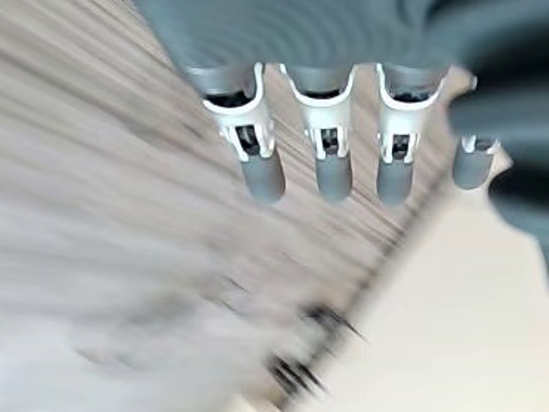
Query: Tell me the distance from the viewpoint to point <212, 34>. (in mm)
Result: Looks like 100 mm.
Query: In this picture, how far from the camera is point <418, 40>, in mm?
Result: Roughly 85 mm.
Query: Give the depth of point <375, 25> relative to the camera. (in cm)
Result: I'd estimate 8.6 cm.
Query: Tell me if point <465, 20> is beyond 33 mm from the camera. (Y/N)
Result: Y
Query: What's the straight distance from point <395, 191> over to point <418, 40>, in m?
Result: Somewhere around 0.124 m.
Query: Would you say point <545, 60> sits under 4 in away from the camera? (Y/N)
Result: Y
